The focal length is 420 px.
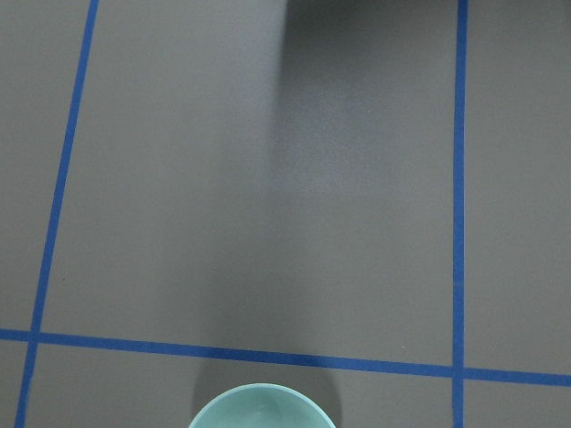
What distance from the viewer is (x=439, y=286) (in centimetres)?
39.7

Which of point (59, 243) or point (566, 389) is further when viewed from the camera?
point (59, 243)

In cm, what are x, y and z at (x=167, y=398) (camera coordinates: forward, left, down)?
(39.5, 11.0, 17.3)

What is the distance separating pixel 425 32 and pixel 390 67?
0.175 ft

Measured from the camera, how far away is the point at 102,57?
45.7cm

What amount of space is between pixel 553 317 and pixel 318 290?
215 millimetres

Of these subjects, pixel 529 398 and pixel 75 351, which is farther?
pixel 75 351

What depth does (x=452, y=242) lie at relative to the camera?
0.403 metres

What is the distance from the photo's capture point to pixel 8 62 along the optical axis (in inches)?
18.20

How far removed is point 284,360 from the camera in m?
0.395

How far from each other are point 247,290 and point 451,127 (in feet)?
0.848

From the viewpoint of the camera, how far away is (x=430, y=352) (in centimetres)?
38.8

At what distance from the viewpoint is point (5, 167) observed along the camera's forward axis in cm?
44.2

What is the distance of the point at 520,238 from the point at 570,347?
10.6 cm

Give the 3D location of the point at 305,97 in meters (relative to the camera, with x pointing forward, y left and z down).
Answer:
(0.436, -0.020, -0.121)

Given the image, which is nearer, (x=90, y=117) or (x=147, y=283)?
(x=147, y=283)

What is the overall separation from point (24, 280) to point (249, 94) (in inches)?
11.61

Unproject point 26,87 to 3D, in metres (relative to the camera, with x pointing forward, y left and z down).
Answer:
(0.456, 0.281, -0.138)

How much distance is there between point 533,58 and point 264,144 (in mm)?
287

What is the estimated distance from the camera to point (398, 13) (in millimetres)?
445

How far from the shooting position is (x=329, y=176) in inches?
16.56
